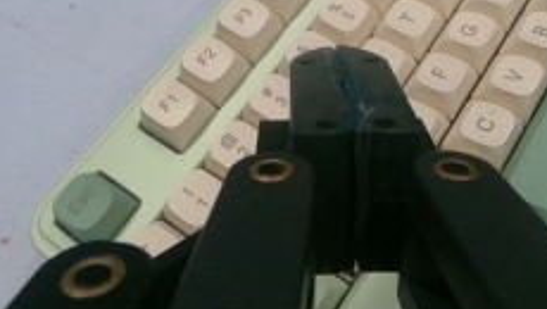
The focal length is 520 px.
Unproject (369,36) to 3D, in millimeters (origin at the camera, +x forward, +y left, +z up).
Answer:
(166, -32, 39)

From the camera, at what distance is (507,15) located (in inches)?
6.20

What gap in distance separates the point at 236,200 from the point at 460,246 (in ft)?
0.097

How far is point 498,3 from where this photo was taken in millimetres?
157

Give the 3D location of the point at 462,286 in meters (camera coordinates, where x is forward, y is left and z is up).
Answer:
(0.061, -0.023, -0.016)

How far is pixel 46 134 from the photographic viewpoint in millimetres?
217

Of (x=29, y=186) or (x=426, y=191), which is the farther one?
(x=29, y=186)

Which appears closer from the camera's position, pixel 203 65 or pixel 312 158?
pixel 312 158

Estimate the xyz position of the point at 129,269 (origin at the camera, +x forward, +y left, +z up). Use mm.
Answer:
(65, 17, -14)

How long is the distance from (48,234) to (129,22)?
0.114m

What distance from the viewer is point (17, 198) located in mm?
205

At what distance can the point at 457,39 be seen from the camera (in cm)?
15.5

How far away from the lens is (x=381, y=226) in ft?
0.280

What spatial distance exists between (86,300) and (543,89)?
0.446 ft

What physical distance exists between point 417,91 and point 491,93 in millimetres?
21

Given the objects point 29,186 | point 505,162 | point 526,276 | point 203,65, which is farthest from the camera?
point 29,186

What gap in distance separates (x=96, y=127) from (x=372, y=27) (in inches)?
4.63

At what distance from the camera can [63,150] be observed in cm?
21.1

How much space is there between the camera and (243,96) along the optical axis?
165mm

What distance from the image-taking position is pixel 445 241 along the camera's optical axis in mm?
65

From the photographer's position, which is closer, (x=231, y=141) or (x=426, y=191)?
(x=426, y=191)

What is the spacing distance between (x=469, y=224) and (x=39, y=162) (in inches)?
7.37

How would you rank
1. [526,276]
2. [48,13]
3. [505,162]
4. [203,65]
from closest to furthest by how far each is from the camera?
1. [526,276]
2. [505,162]
3. [203,65]
4. [48,13]
